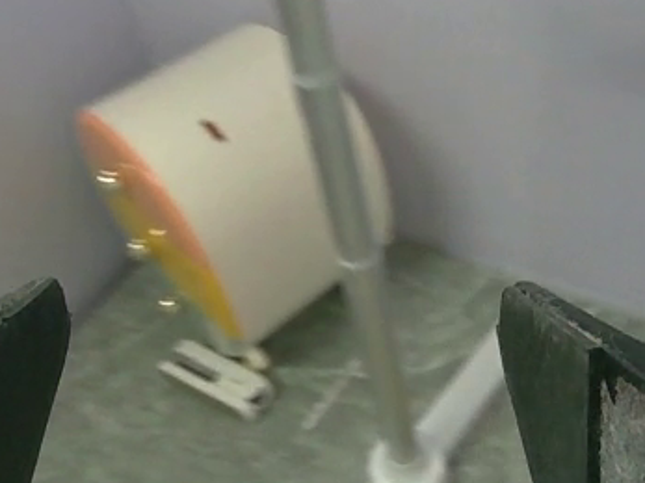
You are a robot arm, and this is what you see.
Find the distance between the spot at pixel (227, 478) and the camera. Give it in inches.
23.9 in
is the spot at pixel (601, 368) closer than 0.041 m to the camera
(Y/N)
N
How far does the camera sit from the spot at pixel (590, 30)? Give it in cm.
49.3 cm
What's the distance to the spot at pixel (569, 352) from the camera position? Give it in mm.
106 mm
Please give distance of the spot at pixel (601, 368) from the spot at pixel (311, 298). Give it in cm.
54.1 cm
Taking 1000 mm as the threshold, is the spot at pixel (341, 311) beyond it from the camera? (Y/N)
N
